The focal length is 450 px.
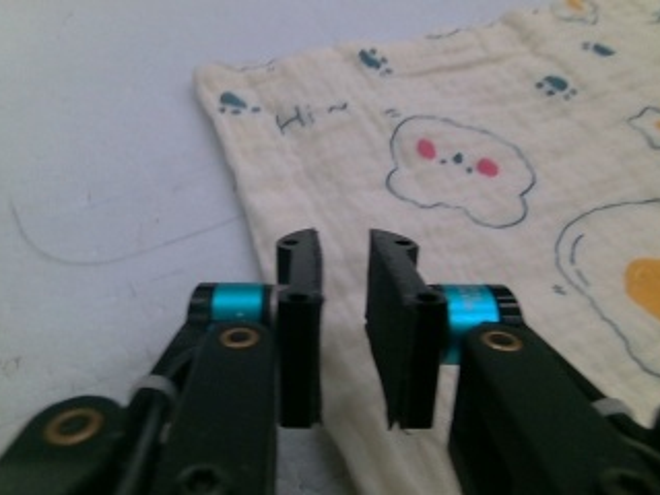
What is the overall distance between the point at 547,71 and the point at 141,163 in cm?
18.3

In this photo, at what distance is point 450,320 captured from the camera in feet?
0.26

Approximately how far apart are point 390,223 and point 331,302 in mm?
45

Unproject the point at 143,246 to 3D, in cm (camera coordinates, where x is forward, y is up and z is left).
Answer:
(13.2, 0.0, 5.7)

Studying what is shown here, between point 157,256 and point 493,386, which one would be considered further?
point 157,256

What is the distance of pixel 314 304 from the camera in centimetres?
7.3

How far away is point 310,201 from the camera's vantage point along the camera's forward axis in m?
0.15

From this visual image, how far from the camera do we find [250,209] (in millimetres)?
146

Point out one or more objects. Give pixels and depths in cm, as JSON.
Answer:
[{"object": "printed cloth", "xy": [524, 155], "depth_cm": 17.7}]

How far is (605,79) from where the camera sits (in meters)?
0.21

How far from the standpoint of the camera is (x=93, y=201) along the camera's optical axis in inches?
5.48

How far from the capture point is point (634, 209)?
0.551 feet

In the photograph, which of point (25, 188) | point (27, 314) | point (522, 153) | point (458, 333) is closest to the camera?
point (458, 333)

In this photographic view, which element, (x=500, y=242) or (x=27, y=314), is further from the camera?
(x=500, y=242)

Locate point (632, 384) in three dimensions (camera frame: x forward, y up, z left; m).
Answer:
(0.129, -0.038, -0.083)

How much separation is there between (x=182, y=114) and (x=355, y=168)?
0.227ft

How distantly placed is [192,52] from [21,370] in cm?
14.2

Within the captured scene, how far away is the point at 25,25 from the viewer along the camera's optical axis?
0.19 metres
